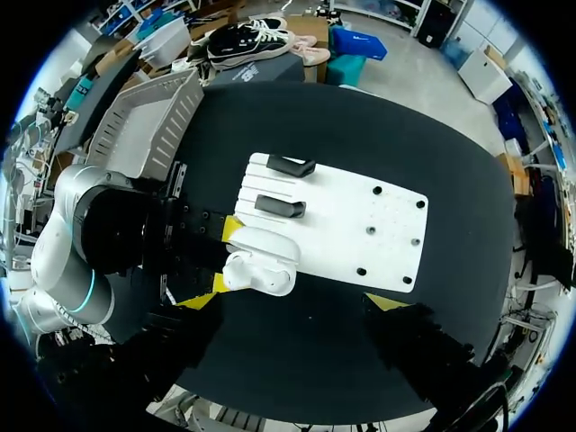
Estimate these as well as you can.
Question: If I'm looking through this camera, how far away is the case at <262, 265>?
[A] 20 centimeters
[B] 12 centimeters
Answer: [B]

Question: Estimate depth: pixel <157, 167>.
[A] 16 centimeters
[B] 27 centimeters
[C] 10 centimeters
[D] 6 centimeters
Answer: [B]

Question: I'd like to know the distance between the case at <262, 265> and pixel <228, 322>.
[A] 37 centimeters
[B] 8 centimeters
[C] 13 centimeters
[D] 22 centimeters
Answer: [D]

Question: Estimate the real-world distance between pixel <235, 302> and pixel <211, 213>.
[A] 6 centimeters
[B] 35 centimeters
[C] 10 centimeters
[D] 19 centimeters
Answer: [D]

Question: What's the depth of pixel <211, 213> in this frame?
[A] 128 centimeters
[B] 14 centimeters
[C] 29 centimeters
[D] 61 centimeters
Answer: [B]

Question: How much is the distance from pixel <253, 274> to pixel <255, 152>?
[A] 91 centimeters
[B] 46 centimeters
[C] 12 centimeters
[D] 23 centimeters
Answer: [D]

